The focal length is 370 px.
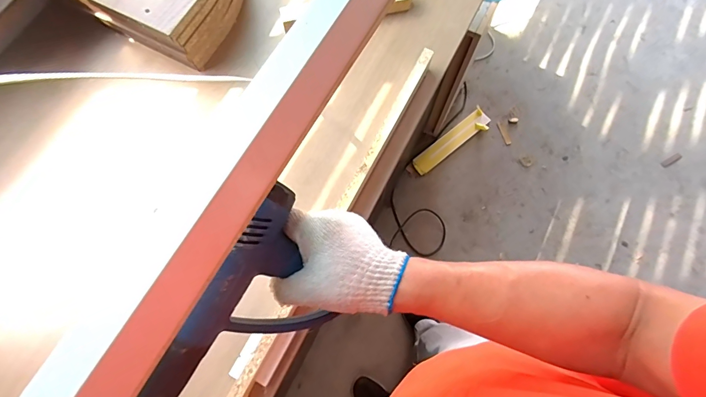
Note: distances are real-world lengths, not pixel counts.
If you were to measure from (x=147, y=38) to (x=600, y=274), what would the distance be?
2.633ft

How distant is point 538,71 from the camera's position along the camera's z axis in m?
1.711

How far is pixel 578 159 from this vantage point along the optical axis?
1.546 m

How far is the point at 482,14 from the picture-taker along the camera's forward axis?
3.364ft

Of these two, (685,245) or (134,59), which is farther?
(685,245)

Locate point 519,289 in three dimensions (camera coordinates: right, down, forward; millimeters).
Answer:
(148, 81, 333)

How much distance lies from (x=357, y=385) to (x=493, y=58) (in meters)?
1.496

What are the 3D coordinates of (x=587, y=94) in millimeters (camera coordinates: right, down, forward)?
(1062, -472, 1694)

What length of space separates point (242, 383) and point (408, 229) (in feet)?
3.279

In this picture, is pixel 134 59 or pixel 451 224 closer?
pixel 134 59

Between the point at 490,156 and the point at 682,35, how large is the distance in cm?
123.2

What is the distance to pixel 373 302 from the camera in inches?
13.07

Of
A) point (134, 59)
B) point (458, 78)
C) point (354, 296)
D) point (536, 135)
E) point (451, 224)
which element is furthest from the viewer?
point (536, 135)

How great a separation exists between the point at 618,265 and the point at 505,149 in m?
0.609

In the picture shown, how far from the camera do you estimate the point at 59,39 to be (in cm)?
71.1

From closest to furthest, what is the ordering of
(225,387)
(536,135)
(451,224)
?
(225,387)
(451,224)
(536,135)

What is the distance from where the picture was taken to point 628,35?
184.2 centimetres

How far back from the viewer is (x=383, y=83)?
716 mm

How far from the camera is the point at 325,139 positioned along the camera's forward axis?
68.6cm

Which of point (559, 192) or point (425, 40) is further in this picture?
point (559, 192)

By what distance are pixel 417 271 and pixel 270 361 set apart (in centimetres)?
33.5

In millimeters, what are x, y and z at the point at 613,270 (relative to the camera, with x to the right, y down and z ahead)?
(999, 275, 1432)

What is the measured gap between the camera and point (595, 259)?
1421 mm
